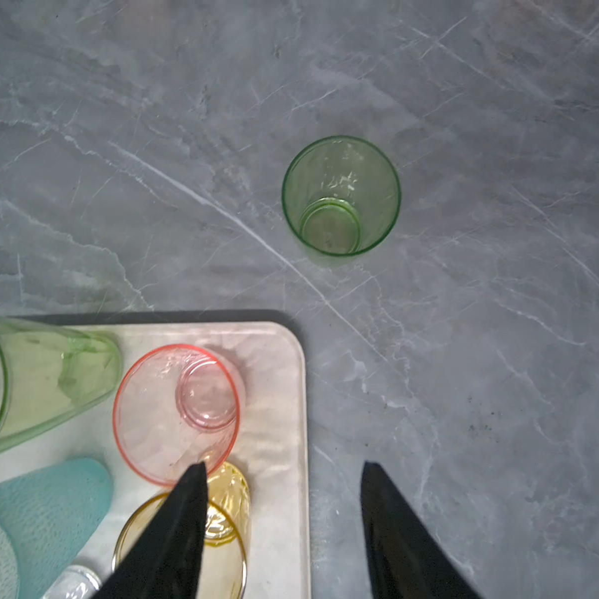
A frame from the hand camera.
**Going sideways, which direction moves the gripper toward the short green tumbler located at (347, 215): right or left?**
Right

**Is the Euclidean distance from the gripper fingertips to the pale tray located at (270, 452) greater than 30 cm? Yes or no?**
No

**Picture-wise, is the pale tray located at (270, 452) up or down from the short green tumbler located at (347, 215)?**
Down

